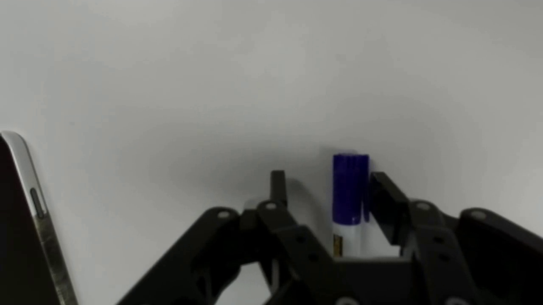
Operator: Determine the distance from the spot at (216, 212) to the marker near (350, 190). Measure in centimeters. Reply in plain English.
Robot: The direct distance between the spot at (216, 212) and the marker near (350, 190) works out to 7.8 cm.
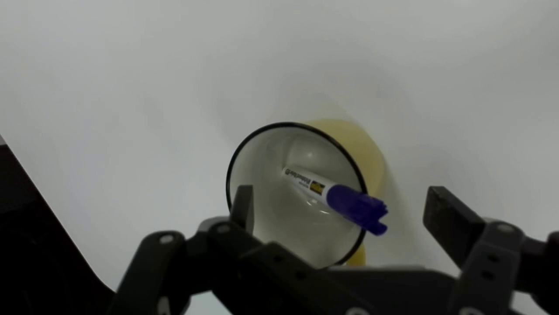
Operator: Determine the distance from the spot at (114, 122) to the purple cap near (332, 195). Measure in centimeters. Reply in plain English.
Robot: The direct distance between the spot at (114, 122) and the purple cap near (332, 195) works out to 31.6 cm.
